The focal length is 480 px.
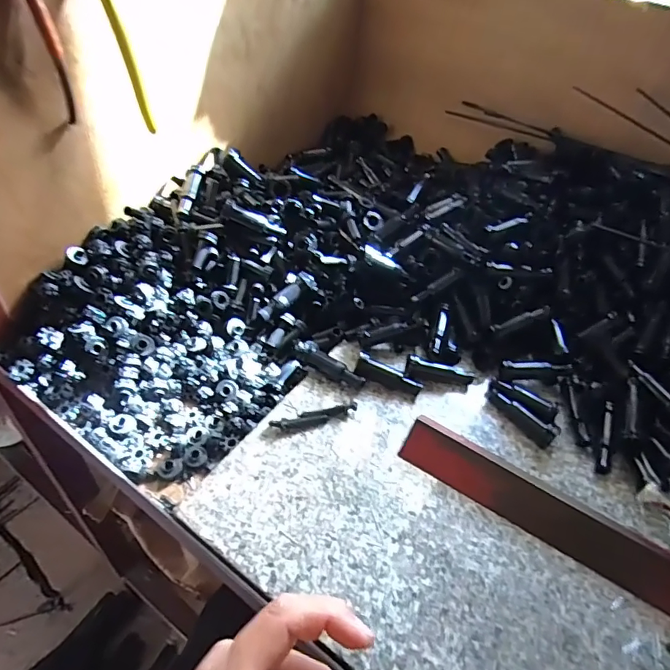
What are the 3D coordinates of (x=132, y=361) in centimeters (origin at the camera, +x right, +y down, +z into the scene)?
(-18.5, 2.4, 44.3)

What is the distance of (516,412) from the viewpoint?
453 mm

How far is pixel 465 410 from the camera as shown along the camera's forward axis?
1.512ft

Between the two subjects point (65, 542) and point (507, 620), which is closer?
point (507, 620)

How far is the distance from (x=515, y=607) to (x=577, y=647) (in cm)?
4.4

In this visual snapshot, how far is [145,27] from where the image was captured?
0.426 metres

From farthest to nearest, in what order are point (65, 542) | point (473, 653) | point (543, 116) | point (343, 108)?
point (65, 542)
point (343, 108)
point (543, 116)
point (473, 653)

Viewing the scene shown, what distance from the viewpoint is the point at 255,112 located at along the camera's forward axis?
0.611m

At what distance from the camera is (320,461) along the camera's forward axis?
0.404m

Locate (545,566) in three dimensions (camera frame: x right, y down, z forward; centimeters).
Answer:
(15.9, 17.4, 36.6)

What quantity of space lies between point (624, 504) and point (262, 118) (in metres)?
0.584

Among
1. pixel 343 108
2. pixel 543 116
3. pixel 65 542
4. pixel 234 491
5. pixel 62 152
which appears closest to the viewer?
pixel 234 491

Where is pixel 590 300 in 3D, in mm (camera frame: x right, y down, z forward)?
(271, -36, 514)

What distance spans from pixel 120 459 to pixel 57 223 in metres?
0.225

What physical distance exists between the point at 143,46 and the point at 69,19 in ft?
0.229

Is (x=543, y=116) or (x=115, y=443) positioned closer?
(x=115, y=443)

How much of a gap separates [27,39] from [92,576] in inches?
40.96

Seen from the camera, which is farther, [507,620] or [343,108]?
[343,108]

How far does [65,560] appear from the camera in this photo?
1079 millimetres

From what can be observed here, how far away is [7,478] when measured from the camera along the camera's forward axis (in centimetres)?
120.8

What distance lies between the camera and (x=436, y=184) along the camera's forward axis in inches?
23.85

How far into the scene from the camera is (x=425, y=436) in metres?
0.412

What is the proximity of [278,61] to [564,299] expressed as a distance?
0.444 m
